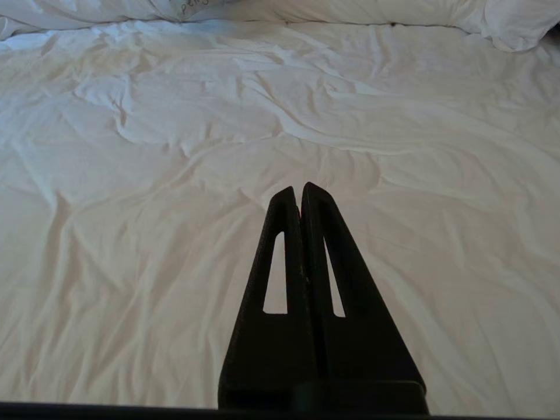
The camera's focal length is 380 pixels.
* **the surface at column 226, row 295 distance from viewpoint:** 42.1 centimetres
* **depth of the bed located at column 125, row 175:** 57.9 centimetres
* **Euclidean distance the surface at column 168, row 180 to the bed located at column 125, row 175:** 7.3 centimetres
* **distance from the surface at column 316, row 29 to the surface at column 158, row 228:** 81.0 centimetres
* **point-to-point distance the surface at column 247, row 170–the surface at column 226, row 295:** 23.2 centimetres
